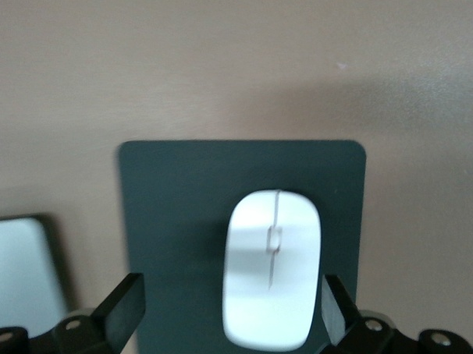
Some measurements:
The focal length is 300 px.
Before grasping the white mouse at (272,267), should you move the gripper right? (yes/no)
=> Yes.
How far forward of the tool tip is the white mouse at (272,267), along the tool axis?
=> Approximately 2.3cm.
